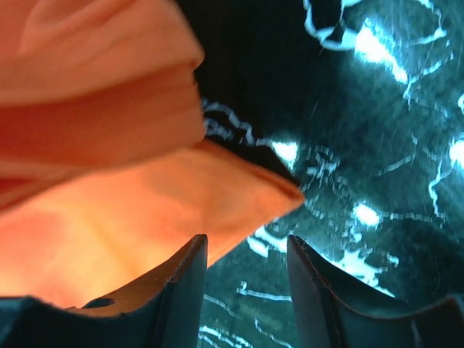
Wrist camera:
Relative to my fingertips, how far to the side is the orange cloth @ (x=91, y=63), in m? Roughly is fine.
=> Maybe 0.05 metres to the left.
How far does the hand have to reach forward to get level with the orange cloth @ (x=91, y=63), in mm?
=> 14 millimetres forward.
